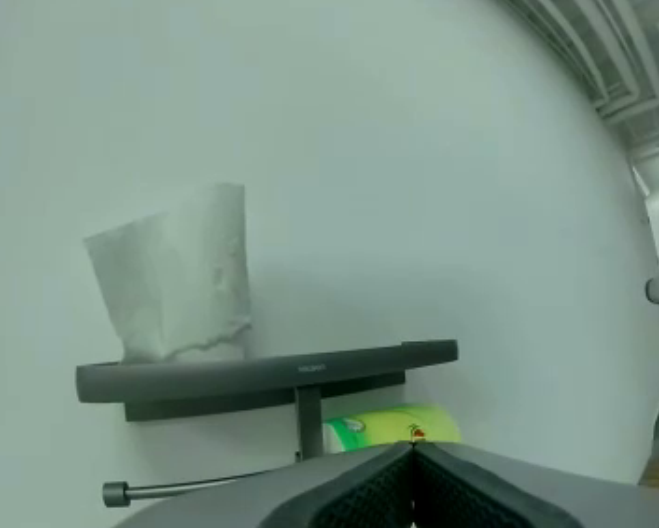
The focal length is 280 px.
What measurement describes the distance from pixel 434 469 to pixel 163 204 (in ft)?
0.958

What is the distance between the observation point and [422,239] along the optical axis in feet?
1.180

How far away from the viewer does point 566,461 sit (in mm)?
367

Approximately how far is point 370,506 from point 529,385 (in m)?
0.468

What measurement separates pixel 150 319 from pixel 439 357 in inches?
8.60

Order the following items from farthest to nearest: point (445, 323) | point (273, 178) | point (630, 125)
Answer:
point (630, 125), point (445, 323), point (273, 178)

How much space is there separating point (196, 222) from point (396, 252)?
0.226m

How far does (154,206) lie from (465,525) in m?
0.313

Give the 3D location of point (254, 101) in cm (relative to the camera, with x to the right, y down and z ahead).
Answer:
(-9.2, -18.7, 32.2)

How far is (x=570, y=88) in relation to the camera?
41.08 inches

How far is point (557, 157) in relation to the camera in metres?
0.649

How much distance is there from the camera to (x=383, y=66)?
0.424 m

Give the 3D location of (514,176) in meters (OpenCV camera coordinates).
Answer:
(0.370, -0.198, 0.500)

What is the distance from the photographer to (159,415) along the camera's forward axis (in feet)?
0.701

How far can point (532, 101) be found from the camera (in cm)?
67.9

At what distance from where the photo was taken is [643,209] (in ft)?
4.818

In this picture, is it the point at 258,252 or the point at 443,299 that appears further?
the point at 443,299

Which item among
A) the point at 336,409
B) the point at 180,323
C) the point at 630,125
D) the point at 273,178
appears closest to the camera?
the point at 180,323

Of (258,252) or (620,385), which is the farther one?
(620,385)

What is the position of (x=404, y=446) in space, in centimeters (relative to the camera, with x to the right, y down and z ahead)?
(2.4, 6.6, 8.7)

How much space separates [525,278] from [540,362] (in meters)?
0.164

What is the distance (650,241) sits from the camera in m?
1.351

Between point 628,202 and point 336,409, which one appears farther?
point 628,202
